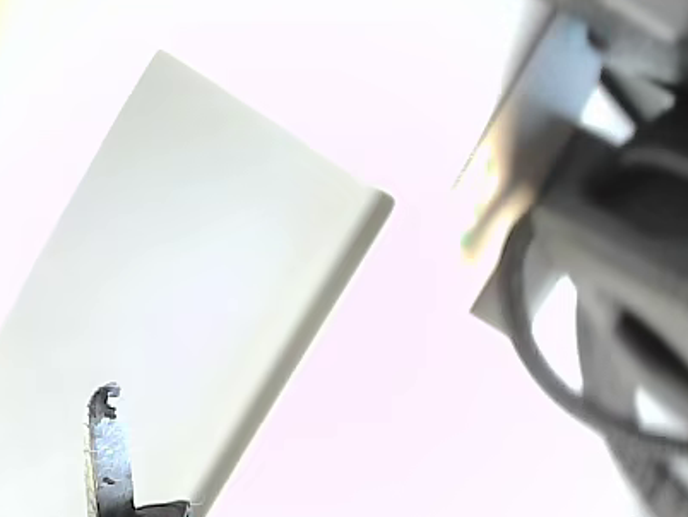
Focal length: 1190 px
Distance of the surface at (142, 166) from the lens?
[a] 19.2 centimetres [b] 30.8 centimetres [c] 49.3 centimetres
a
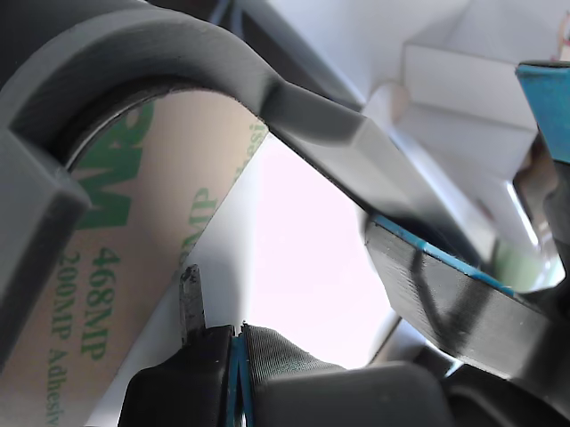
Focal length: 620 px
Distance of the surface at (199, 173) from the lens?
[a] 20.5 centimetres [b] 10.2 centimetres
b
